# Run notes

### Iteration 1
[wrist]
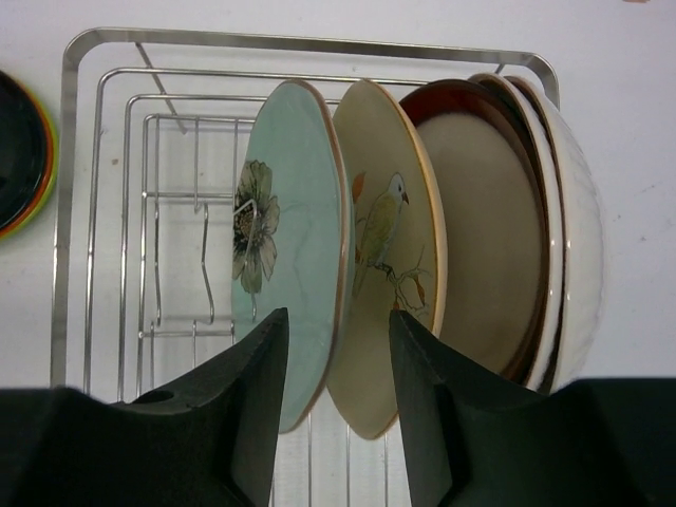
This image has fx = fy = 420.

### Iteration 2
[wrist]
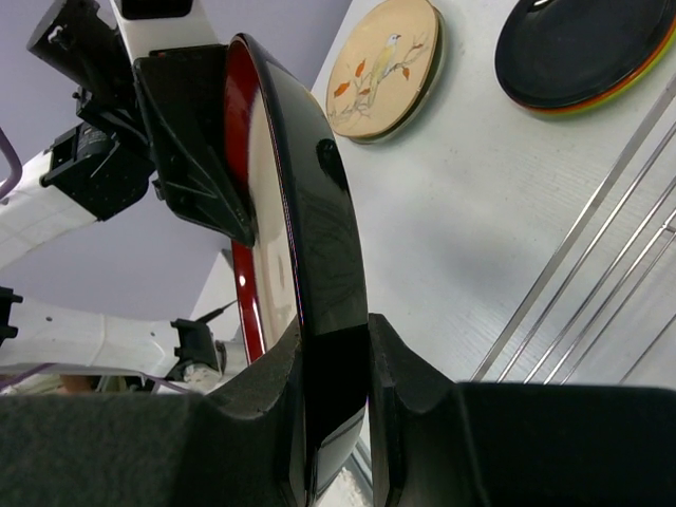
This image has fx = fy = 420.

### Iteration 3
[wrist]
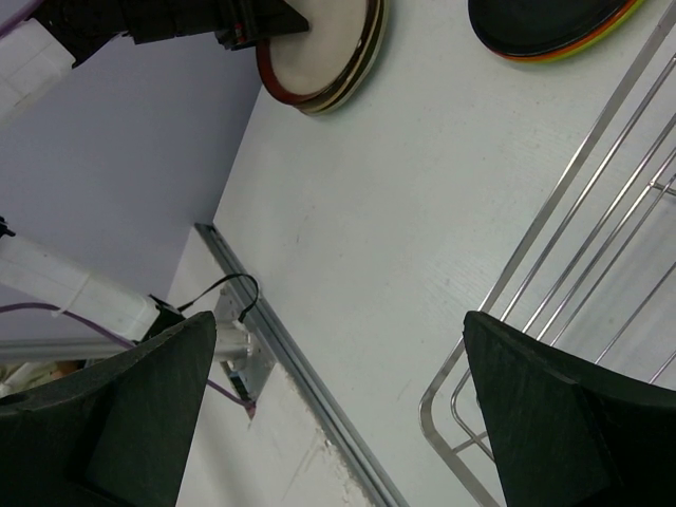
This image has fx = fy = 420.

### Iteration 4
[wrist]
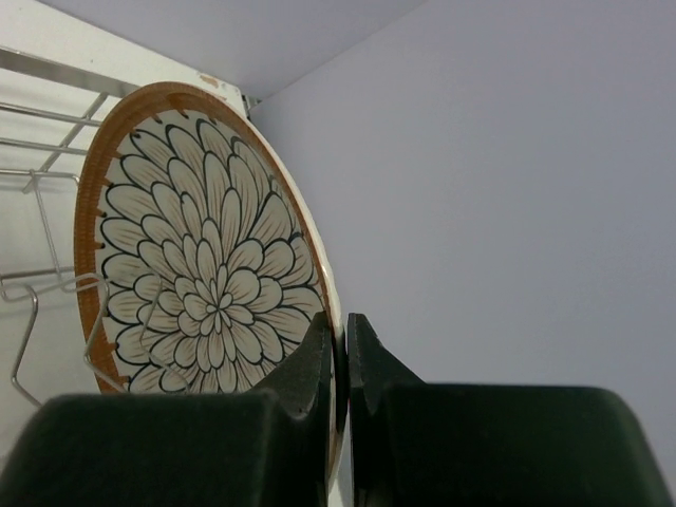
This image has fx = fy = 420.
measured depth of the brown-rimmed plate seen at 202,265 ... 8.3 in
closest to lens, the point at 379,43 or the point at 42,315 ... the point at 42,315
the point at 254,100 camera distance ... 21.3 in
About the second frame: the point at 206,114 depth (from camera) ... 9.8 in
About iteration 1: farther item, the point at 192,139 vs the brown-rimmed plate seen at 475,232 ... the point at 192,139
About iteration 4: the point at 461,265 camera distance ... 17.2 in
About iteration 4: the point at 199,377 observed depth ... 8.6 in
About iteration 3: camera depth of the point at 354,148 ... 20.5 in
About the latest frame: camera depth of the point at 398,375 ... 3.4 in
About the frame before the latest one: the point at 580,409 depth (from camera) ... 3.0 in
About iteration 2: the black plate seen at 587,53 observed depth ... 14.4 in
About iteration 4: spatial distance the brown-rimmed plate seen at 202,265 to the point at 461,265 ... 11.8 in
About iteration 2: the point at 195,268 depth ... 34.7 in
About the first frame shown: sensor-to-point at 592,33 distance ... 15.9 in
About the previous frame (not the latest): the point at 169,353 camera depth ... 4.3 in
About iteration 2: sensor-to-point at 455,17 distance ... 20.2 in
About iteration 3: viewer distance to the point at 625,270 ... 11.7 in
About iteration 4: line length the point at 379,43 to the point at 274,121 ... 6.4 in
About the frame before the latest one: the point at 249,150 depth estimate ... 28.3 in
